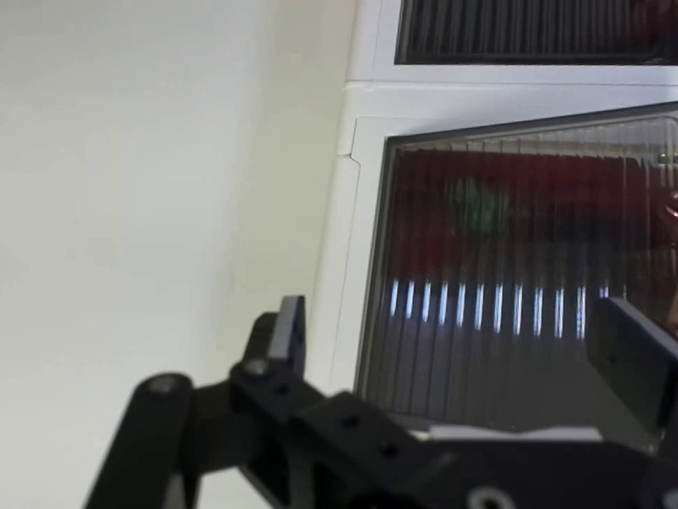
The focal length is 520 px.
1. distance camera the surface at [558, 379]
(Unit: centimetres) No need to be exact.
32cm
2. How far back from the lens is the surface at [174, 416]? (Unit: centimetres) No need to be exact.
10cm
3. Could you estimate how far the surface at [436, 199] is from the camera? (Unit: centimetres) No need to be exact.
38cm
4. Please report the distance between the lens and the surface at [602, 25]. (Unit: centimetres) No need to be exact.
38cm
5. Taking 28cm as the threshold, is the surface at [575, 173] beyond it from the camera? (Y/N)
Y
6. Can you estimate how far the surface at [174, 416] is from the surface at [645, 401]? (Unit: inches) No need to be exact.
5in
